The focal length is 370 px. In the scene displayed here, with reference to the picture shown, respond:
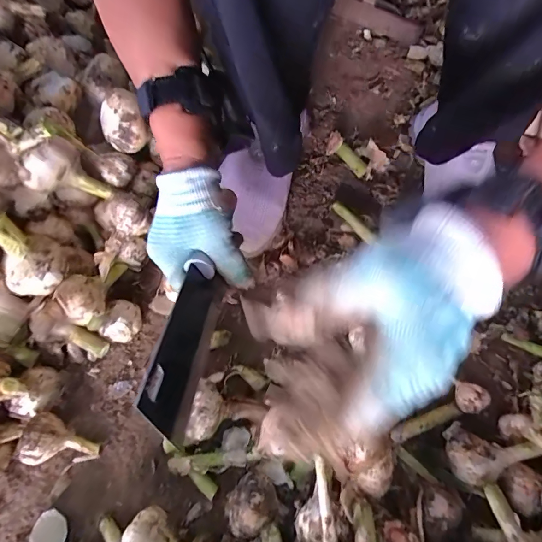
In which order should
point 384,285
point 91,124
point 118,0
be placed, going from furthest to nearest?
1. point 91,124
2. point 118,0
3. point 384,285

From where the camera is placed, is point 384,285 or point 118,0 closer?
point 384,285

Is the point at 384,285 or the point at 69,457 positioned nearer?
the point at 384,285

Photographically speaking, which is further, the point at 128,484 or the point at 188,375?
the point at 128,484

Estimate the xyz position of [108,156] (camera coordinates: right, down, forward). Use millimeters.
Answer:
(-184, -130, 416)

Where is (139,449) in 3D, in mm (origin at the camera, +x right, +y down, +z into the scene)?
(-139, 189, 388)

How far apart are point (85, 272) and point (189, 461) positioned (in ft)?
0.759

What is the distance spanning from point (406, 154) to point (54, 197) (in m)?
0.439

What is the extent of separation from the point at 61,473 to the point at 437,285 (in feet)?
1.373

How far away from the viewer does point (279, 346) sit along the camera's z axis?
0.416 meters

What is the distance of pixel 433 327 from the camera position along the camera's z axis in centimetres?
17.0

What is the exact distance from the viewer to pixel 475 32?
0.266 meters

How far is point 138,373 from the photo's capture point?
0.415 metres

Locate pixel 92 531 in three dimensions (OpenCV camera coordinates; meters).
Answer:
(-0.173, 0.253, 0.356)

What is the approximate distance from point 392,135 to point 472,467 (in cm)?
41.4

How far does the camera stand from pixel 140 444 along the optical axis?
39.0cm

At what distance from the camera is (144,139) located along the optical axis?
414mm

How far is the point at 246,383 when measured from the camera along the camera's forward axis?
0.395m

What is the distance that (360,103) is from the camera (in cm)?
54.5

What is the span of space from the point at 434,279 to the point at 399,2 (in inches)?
23.83

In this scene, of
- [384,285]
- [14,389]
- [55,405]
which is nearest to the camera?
[384,285]

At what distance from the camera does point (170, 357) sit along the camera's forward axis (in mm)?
247

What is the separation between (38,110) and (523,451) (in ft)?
1.934
